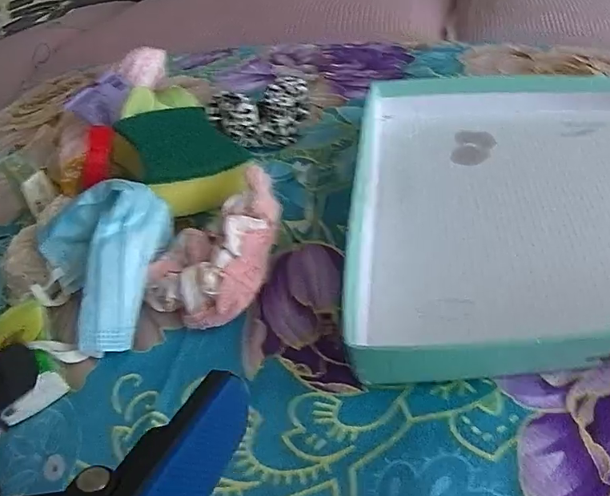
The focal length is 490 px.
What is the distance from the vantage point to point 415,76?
0.42 meters

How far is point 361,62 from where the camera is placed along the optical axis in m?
0.46

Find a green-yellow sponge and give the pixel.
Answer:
(182, 155)

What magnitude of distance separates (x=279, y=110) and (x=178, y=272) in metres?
0.15

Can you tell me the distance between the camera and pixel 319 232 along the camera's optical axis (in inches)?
11.41

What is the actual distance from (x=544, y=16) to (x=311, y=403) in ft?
1.92

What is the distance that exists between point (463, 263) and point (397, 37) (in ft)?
1.38

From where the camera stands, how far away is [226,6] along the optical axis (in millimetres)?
719

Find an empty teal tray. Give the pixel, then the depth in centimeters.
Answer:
[519,359], 18.4 centimeters

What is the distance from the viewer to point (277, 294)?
0.26 metres

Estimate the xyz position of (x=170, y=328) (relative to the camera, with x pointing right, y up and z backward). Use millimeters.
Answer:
(-74, -43, -258)

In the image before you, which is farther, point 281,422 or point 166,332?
point 166,332

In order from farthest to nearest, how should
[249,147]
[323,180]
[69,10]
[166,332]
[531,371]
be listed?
[69,10] > [249,147] > [323,180] > [166,332] > [531,371]

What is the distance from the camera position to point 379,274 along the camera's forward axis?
25.3cm

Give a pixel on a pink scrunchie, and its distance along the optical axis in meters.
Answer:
(218,267), 0.245 meters

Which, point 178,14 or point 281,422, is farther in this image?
point 178,14

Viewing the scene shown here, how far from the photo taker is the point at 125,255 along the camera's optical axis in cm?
24.8

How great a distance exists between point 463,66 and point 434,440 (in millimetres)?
360

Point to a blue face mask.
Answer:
[114, 251]

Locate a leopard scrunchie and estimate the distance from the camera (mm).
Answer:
(262, 110), 351 mm

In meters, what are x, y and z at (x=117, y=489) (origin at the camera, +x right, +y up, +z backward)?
(-0.036, -0.041, -0.076)

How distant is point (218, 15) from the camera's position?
69.2cm
